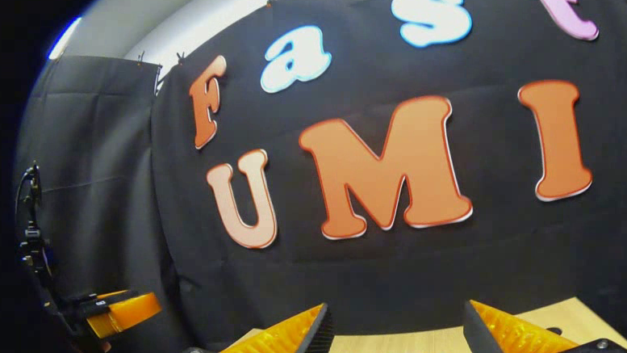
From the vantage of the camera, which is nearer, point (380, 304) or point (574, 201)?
point (574, 201)

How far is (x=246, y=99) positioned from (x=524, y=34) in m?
0.77

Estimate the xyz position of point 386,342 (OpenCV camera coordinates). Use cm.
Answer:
(16.3, 51.2, 54.6)

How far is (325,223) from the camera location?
0.62m

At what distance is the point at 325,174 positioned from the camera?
605 millimetres

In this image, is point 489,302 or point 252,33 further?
point 252,33

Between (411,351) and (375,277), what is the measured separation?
0.25m

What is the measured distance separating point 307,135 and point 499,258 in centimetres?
56.1

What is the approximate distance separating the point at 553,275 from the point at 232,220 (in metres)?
0.91

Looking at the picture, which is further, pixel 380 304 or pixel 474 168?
pixel 380 304

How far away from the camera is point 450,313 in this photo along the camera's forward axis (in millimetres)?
500

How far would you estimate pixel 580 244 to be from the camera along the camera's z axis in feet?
1.11

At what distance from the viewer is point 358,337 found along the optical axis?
2.020 ft

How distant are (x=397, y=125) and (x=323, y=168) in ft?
0.66

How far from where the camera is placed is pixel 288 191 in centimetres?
66.1

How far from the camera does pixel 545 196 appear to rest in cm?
38.5

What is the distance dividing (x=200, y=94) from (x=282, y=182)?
0.51 m

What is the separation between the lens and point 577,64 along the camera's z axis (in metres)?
0.32

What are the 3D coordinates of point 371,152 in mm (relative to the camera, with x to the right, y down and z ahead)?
(125, -61, 552)

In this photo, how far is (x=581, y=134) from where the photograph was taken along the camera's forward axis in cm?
33.2

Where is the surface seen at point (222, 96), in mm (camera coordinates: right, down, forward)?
(-309, -286, 766)
